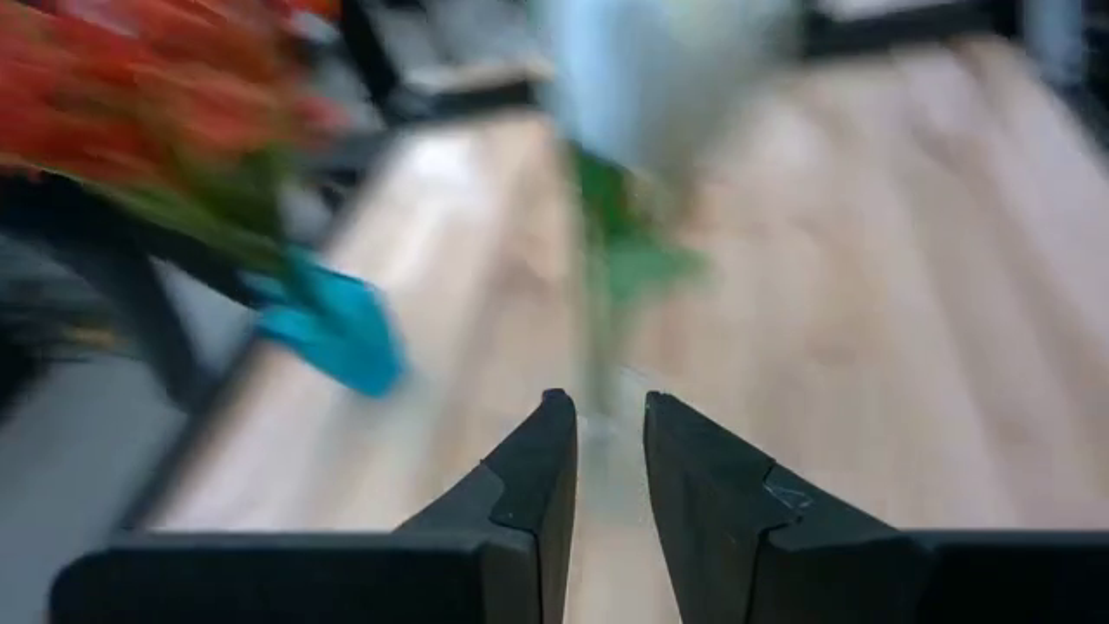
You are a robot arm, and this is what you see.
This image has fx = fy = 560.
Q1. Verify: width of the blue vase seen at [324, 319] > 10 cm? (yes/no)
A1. No

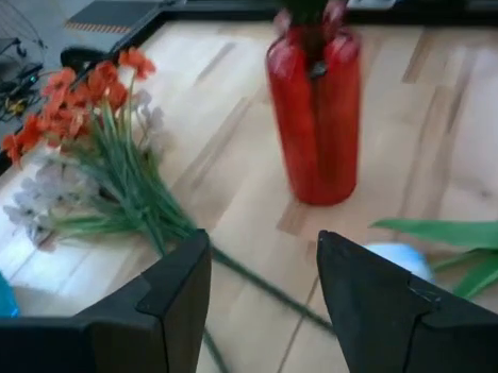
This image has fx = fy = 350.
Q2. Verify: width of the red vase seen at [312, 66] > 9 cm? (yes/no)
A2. No

